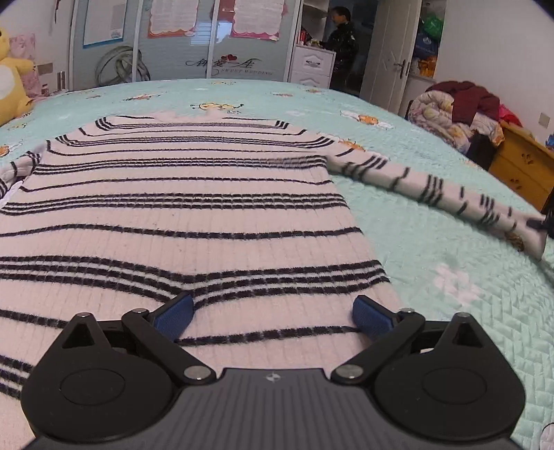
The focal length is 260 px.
- Could you check if the point at [188, 184] is closer to the camera than 50 centimeters?
= Yes
- i need the depth for the point at [395, 69]
(in cm)
= 203.0
- In this picture, how far from the camera is the point at [71, 171] in cm?
= 24.1
- Based on this photo, what's the distance between the point at [388, 275] and the point at [487, 188] in cm?
= 50.5
- What is the depth value of the point at [288, 404] in cm?
= 4.9
